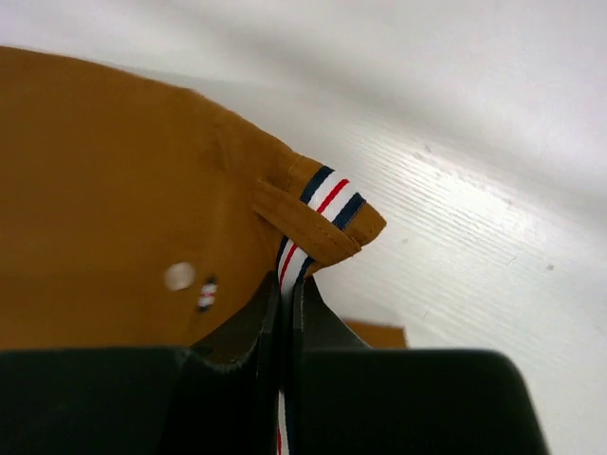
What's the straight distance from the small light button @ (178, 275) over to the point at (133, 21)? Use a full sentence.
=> The vector from the small light button @ (178, 275) to the point at (133, 21) has a length of 0.178 metres.
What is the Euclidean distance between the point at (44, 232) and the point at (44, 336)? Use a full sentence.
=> The distance from the point at (44, 232) to the point at (44, 336) is 0.061 metres.
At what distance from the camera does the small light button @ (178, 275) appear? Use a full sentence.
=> From the viewpoint of this photo, the small light button @ (178, 275) is 0.215 metres away.
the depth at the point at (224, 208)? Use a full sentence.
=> Looking through the camera, the point at (224, 208) is about 0.212 metres away.
